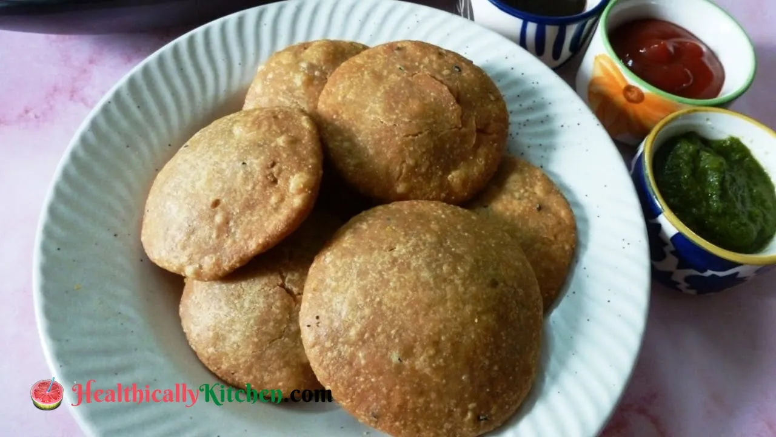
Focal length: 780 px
- Say the depth of the round fried bread at pixel [412, 124]. Answer in centimeters. Just the number.
= 31.4
- Give the 3D distance separating the round fried bread at pixel [412, 124] and the spot at pixel [689, 357]. Answer in centimeters. Just the number.
= 16.0
- From the spot at pixel [592, 84], how far is the spot at pixel [62, 102]? Answer in centimeters. Just the number.
= 26.8
- Is the spot at pixel [62, 102] more than 60 cm from where the picture was taken? True or false?
= False.
- Tell me the distance from the viewpoint to the spot at pixel [689, 357]. Answer in centimeters. Just the number.
= 34.3
- Depth check: which is nearer the camera, the spot at pixel [592, 84] or the spot at pixel [51, 254]?
= spot at pixel [51, 254]
